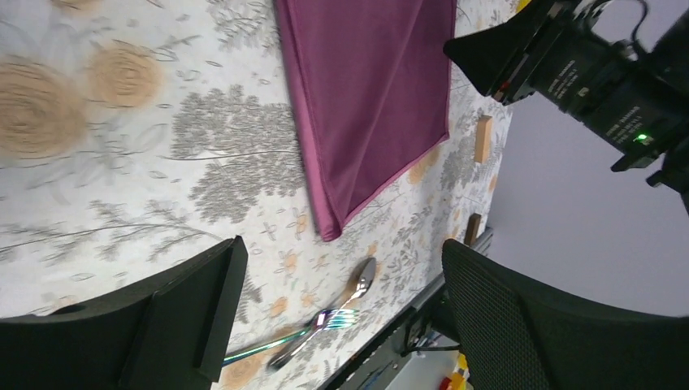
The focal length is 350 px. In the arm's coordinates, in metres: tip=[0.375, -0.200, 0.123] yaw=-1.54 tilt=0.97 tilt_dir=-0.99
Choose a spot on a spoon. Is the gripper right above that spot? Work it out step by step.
Spoon: at (365, 271)
Where the gripper would land: (203, 182)
Gap right in the picture ≈ 0.171 m
Gap up in the picture ≈ -0.161 m
Picture right, in the arm's axes = (cos(yaw), sin(yaw)) = (cos(-1.54), sin(-1.54)) = (0.031, -1.000)
Picture up, in the arm's axes = (-sin(yaw), cos(yaw)) = (1.000, 0.031)
Move = gap right * picture right + gap up * picture up = 0.171 * (0.031, -1.000) + (-0.161) * (1.000, 0.031) = (-0.156, -0.176) m
Goal = tip + move = (0.375, -0.200) + (-0.156, -0.176) = (0.219, -0.376) m
Length of the move = sqrt((-0.156)^2 + (-0.176)^2) = 0.235 m
Lined up (within 0.02 m)? 0.235 >= 0.02, so no
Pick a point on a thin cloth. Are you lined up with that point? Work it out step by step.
Thin cloth: at (366, 64)
Where the gripper would land: (203, 182)
Gap right in the picture ≈ 0.156 m
Gap up in the picture ≈ 0.060 m
Picture right, in the arm's axes = (cos(yaw), sin(yaw)) = (cos(-1.54), sin(-1.54)) = (0.031, -1.000)
Picture up, in the arm's axes = (-sin(yaw), cos(yaw)) = (1.000, 0.031)
Move = gap right * picture right + gap up * picture up = 0.156 * (0.031, -1.000) + 0.060 * (1.000, 0.031) = (0.065, -0.154) m
Goal = tip + move = (0.375, -0.200) + (0.065, -0.154) = (0.440, -0.354) m
Length of the move = sqrt(0.065^2 + (-0.154)^2) = 0.167 m
Lined up (within 0.02 m)? 0.167 >= 0.02, so no
